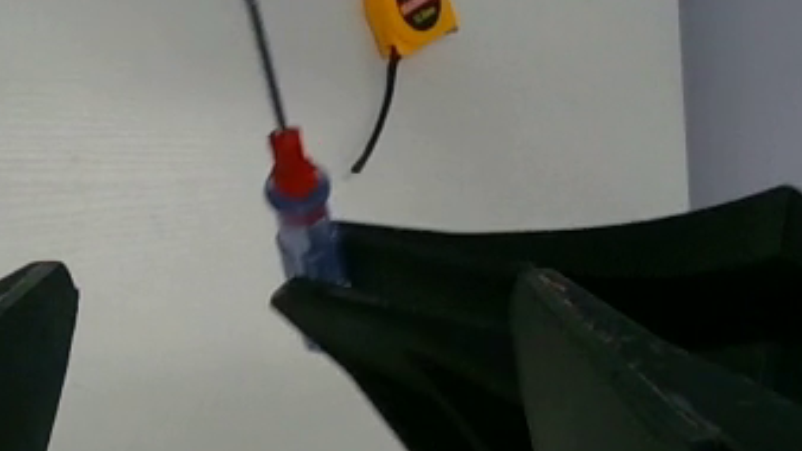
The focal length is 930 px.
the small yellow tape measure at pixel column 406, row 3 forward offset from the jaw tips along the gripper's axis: 355 millimetres
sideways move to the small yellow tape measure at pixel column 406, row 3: right by 51 millimetres
